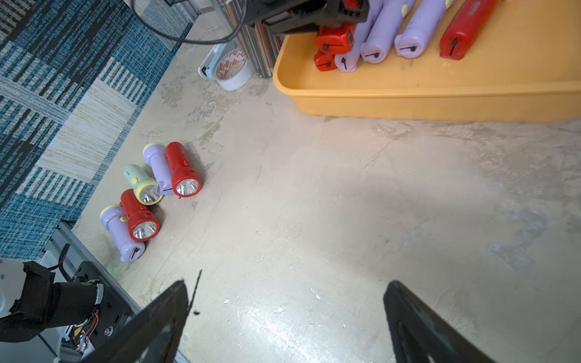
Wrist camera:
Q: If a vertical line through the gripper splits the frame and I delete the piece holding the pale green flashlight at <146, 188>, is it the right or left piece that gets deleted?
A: left
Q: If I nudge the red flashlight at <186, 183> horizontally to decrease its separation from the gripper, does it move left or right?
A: right
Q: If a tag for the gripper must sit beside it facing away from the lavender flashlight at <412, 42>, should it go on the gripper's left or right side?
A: left
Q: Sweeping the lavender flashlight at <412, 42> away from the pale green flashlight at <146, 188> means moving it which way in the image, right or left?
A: right
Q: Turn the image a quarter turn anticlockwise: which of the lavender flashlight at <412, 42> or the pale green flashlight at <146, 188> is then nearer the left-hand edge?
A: the lavender flashlight
